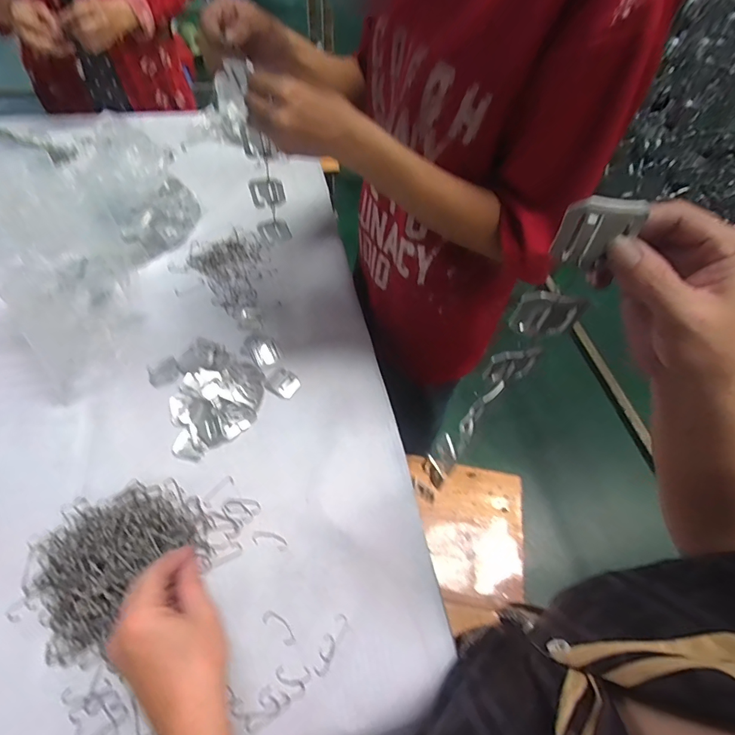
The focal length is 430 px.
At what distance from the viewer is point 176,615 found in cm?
29.8

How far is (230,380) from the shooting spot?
23.46 inches

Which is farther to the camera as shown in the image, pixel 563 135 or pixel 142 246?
pixel 142 246

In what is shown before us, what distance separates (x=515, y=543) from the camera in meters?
0.680

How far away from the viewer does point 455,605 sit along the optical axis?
622 mm

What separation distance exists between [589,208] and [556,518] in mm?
1387

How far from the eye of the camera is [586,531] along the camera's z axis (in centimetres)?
135.4

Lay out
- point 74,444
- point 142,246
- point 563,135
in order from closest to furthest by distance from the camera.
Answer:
point 563,135, point 74,444, point 142,246

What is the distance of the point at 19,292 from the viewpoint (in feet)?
1.900

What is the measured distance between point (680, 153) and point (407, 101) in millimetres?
825

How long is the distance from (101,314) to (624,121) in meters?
0.682

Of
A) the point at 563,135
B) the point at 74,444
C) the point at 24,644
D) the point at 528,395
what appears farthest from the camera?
the point at 528,395

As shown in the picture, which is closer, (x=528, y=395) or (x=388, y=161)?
(x=388, y=161)

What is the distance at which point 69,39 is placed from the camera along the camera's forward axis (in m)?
0.884

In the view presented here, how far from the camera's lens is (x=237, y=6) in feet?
1.460

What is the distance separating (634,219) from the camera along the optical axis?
226mm

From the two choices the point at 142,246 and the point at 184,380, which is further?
the point at 142,246

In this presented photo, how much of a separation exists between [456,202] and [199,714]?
1.539 ft

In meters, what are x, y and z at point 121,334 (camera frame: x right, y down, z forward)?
(-0.365, -0.049, 0.638)

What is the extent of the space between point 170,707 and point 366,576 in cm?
24.3

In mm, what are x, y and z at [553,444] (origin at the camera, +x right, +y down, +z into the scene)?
(643, 265, 1490)

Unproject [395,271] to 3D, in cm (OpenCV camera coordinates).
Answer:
(3.9, -13.5, 60.9)

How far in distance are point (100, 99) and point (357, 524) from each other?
121.3 cm
